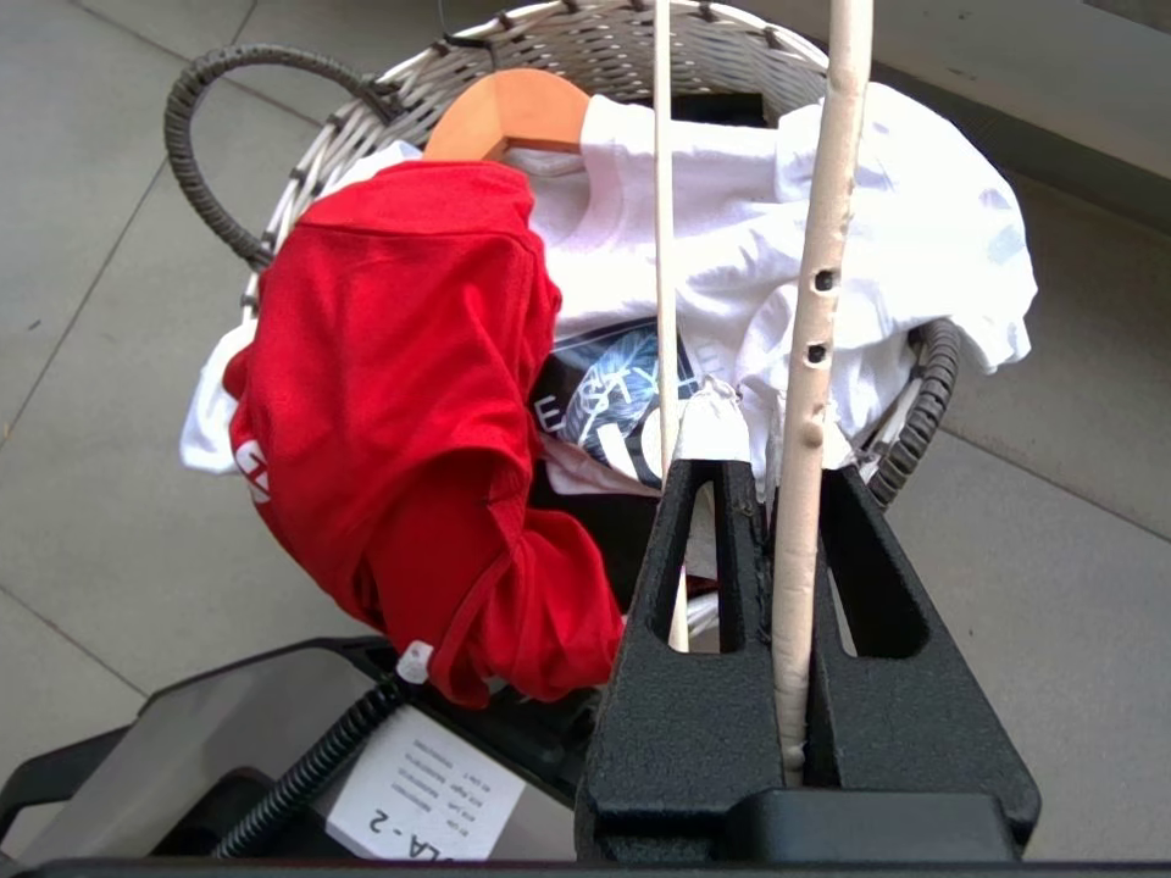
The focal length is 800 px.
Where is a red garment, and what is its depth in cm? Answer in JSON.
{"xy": [378, 379], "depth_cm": 32.7}
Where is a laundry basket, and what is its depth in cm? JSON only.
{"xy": [573, 38], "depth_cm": 43.9}
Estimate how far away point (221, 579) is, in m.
0.794
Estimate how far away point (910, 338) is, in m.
0.349
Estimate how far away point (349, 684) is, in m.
0.488
